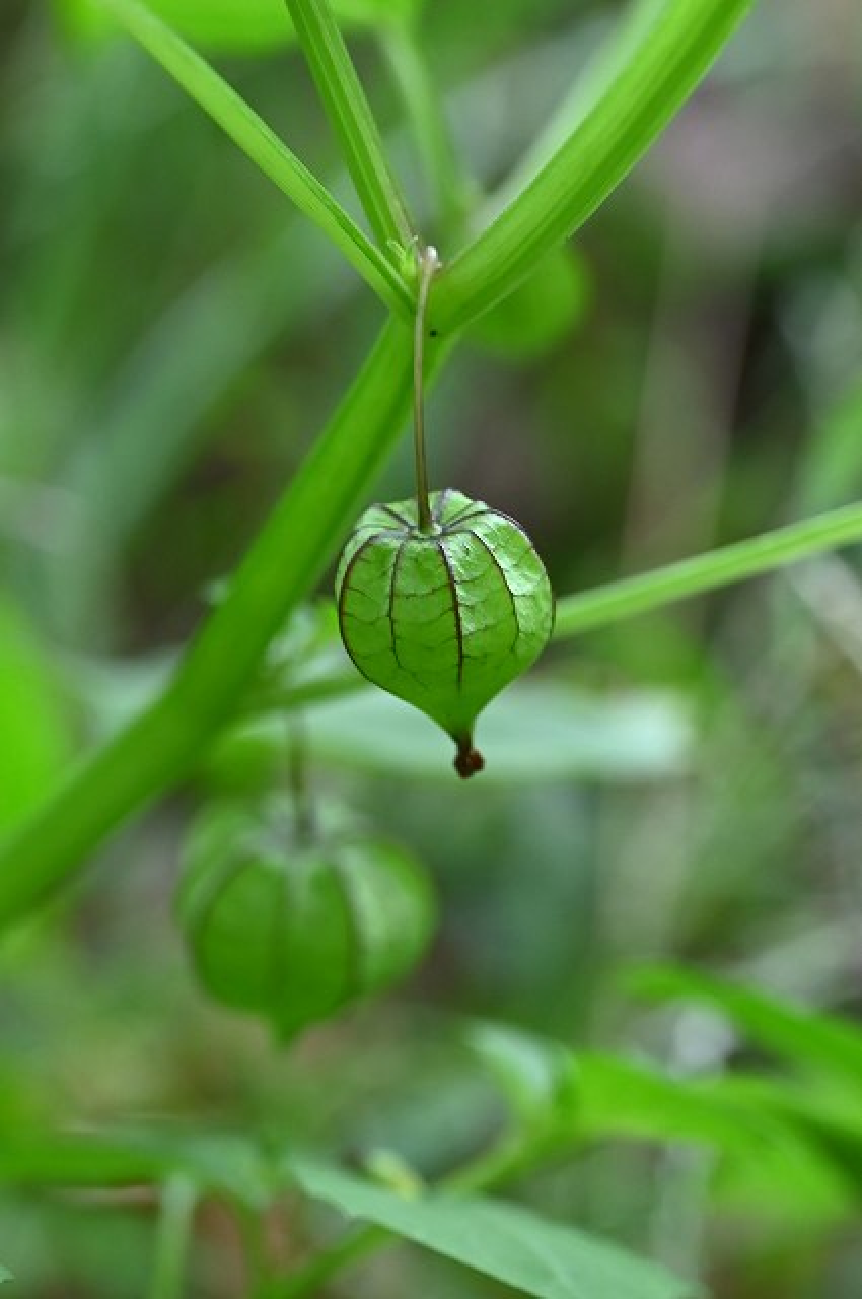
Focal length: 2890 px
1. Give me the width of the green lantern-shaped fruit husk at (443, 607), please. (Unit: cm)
1.8
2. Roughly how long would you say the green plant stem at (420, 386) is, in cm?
2.5
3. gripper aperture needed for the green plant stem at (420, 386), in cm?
0.1
